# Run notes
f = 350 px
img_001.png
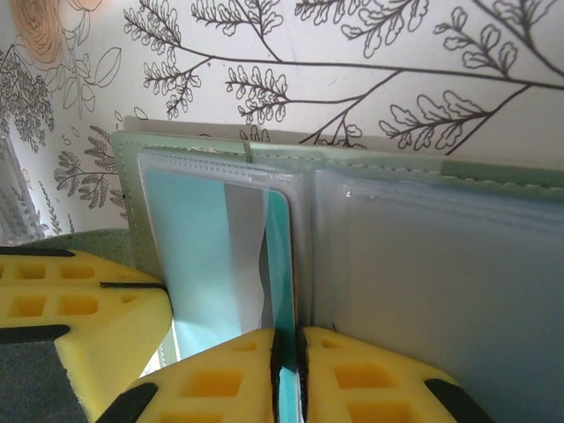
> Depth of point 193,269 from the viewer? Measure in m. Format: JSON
{"estimate_m": 0.107}
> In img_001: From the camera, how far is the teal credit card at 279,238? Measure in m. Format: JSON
{"estimate_m": 0.081}
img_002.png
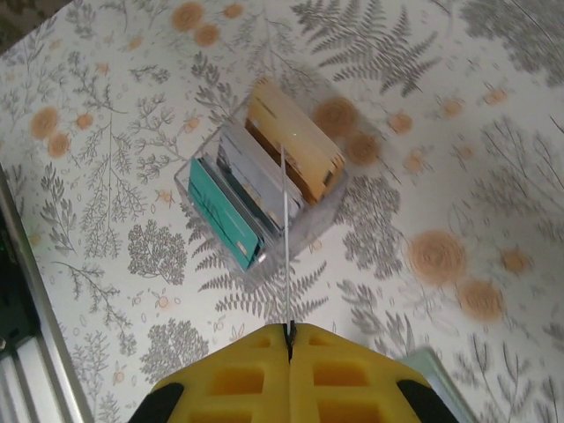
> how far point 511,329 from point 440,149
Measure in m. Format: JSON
{"estimate_m": 0.143}
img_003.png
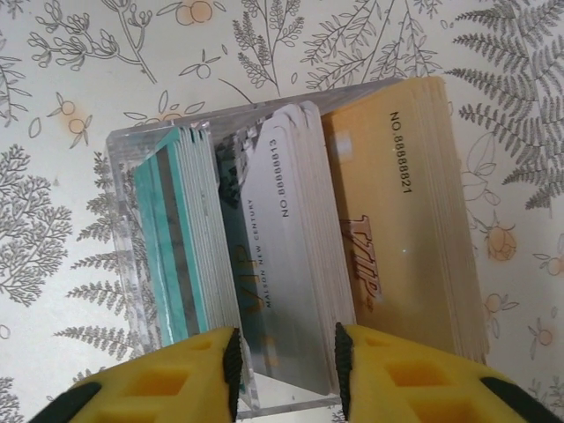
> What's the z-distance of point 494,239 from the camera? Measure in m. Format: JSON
{"estimate_m": 0.185}
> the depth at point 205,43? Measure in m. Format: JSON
{"estimate_m": 0.165}
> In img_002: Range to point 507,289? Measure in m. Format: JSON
{"estimate_m": 0.244}
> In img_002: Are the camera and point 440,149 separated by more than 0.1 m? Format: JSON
{"estimate": true}
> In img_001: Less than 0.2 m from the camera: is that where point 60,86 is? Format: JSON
{"estimate": true}
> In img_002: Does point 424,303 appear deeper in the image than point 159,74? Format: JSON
{"estimate": false}
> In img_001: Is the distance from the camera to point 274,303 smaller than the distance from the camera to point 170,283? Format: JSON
{"estimate": true}
